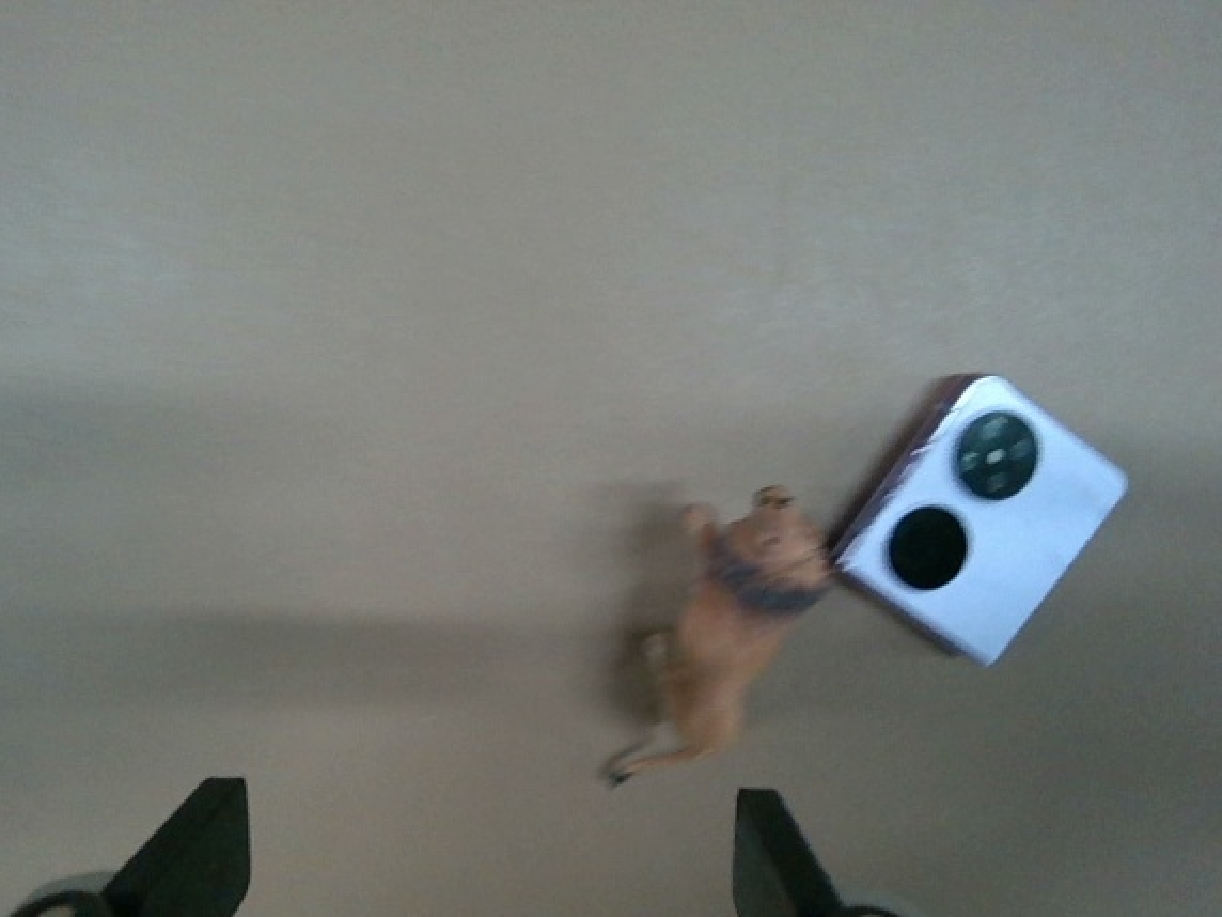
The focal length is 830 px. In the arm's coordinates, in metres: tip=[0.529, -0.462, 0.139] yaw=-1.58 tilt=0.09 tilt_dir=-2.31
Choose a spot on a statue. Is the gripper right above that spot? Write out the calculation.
Statue: at (731, 642)
Spot straight below the gripper: (491, 635)
Error right in the image ≈ 0.074 m
Error up in the image ≈ 0.011 m
Image right, in the arm's axes = (cos(yaw), sin(yaw)) = (cos(-1.58), sin(-1.58)) = (-0.009, -1.000)
Image up, in the arm's axes = (-sin(yaw), cos(yaw)) = (1.000, -0.009)
Move = error right * image right + error up * image up = 0.074 * (-0.009, -1.000) + 0.011 * (1.000, -0.009) = (0.010, -0.074) m
New position = tip + move = (0.529, -0.462) + (0.010, -0.074) = (0.539, -0.536) m
Length of the move = sqrt(0.010^2 + (-0.074)^2) = 0.075 m
Lined up (within 0.02 m)? 0.075 >= 0.02, so no
